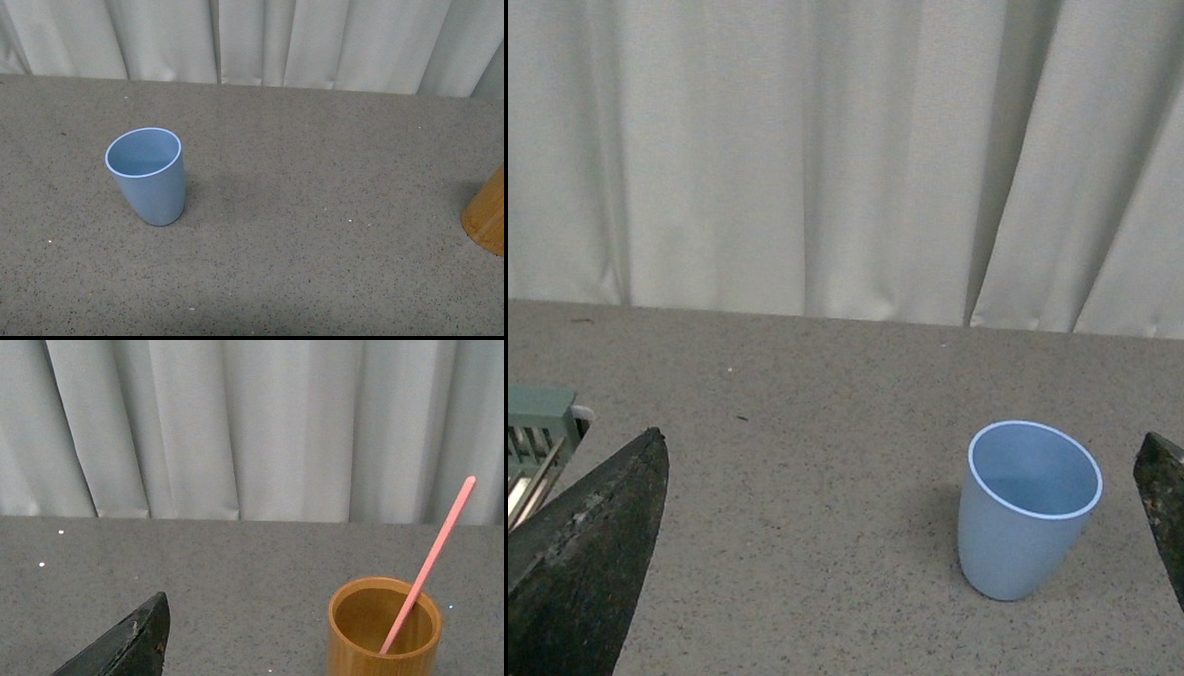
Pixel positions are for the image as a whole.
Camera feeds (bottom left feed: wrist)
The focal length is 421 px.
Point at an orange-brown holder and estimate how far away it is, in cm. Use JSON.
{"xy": [381, 663], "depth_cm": 28.2}
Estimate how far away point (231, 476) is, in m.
0.62
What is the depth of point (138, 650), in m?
0.08
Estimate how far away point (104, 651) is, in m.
0.08
